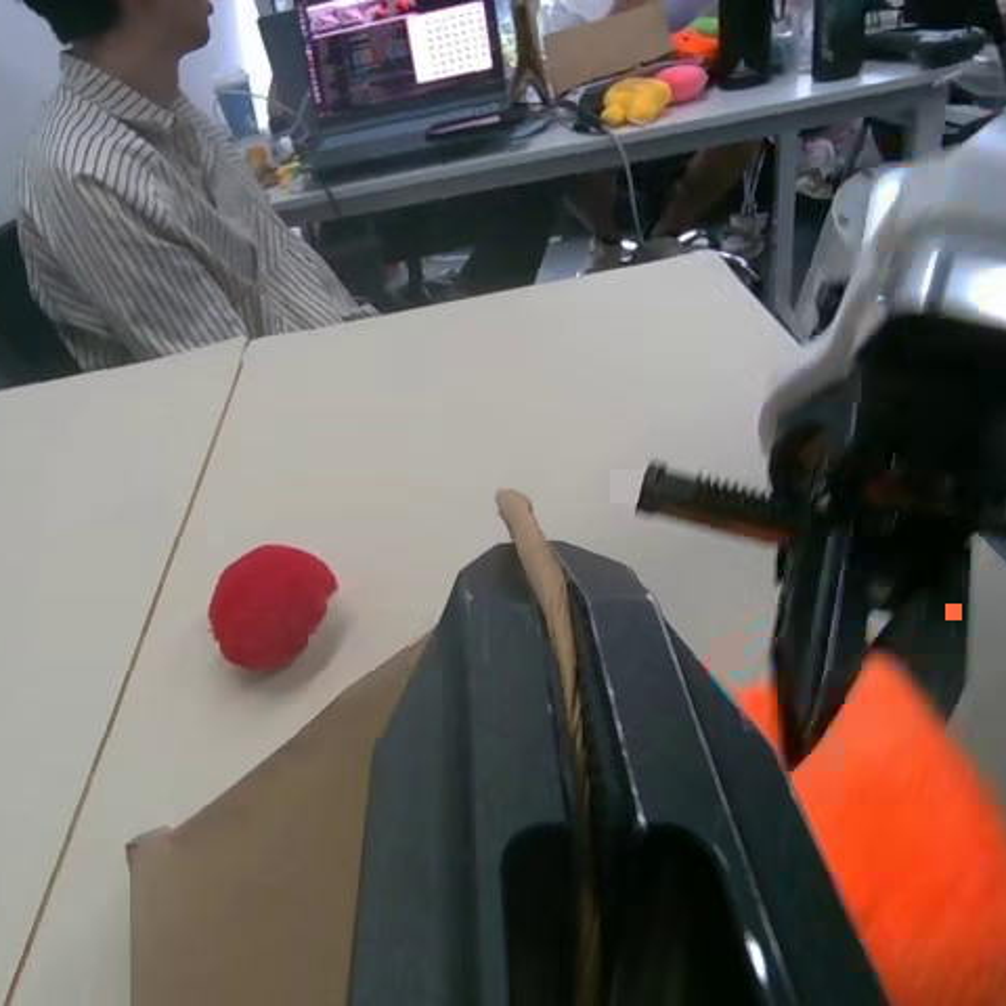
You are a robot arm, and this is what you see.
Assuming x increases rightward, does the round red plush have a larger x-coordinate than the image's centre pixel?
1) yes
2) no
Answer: 2) no
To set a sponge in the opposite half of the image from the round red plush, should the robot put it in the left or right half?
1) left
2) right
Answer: 2) right
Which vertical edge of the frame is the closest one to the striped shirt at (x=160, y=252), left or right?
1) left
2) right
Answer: 1) left
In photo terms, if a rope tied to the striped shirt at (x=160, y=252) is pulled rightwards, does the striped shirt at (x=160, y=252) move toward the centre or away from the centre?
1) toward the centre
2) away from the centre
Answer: 1) toward the centre
